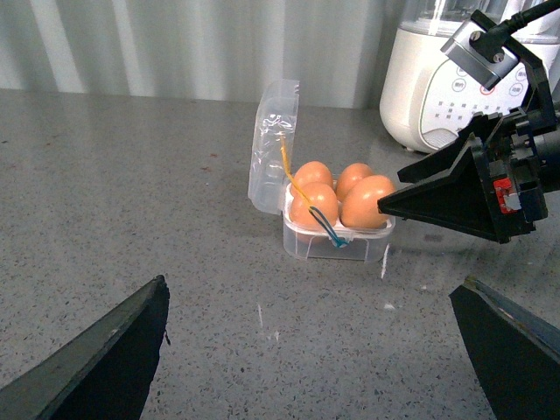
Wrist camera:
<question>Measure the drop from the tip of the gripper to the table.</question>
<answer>around 5.0 in</answer>
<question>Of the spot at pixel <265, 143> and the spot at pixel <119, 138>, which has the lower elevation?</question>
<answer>the spot at pixel <119, 138></answer>
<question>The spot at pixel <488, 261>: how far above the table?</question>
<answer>around 0.0 in</answer>
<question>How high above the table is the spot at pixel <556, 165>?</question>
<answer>around 4.9 in</answer>
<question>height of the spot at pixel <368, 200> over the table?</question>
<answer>around 2.2 in</answer>
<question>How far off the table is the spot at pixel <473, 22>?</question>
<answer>around 7.5 in</answer>
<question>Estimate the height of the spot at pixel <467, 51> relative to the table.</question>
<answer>around 6.9 in</answer>
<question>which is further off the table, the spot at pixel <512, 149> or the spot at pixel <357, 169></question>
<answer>the spot at pixel <512, 149></answer>
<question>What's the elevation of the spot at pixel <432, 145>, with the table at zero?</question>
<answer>around 1.1 in</answer>
